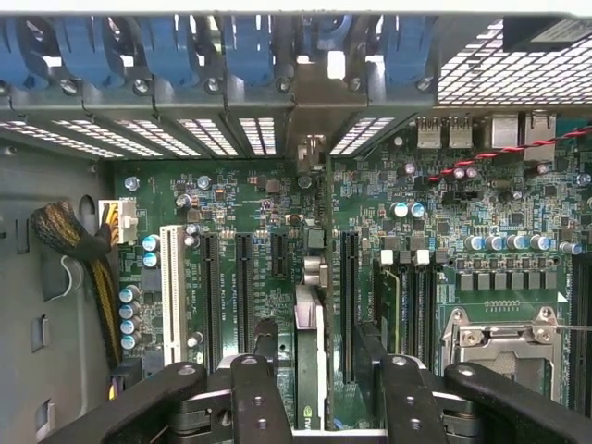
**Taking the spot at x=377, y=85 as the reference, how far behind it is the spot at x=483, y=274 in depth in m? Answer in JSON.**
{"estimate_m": 0.11}

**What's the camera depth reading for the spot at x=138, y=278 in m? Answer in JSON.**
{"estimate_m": 0.21}

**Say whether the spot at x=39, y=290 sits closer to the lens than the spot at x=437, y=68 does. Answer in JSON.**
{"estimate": false}

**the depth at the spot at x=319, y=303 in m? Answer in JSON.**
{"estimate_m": 0.15}

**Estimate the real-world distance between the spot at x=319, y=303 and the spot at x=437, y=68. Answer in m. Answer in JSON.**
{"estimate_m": 0.09}

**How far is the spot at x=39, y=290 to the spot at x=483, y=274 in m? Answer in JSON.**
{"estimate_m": 0.23}

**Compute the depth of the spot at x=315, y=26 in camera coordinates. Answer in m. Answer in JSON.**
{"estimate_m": 0.09}

